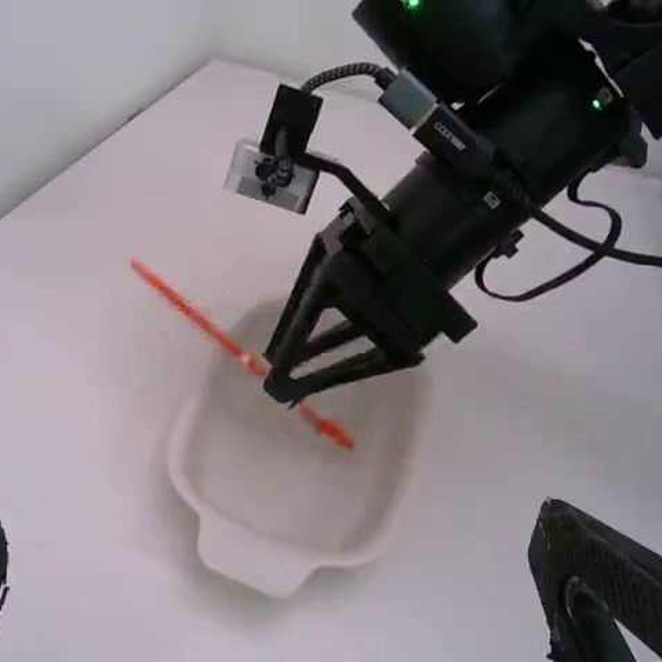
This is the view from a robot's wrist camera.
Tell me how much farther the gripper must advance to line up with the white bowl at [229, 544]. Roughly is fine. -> approximately 13cm
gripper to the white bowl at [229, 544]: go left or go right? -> left
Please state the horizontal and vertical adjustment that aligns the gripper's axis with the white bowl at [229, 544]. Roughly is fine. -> 2cm left, then 14cm down
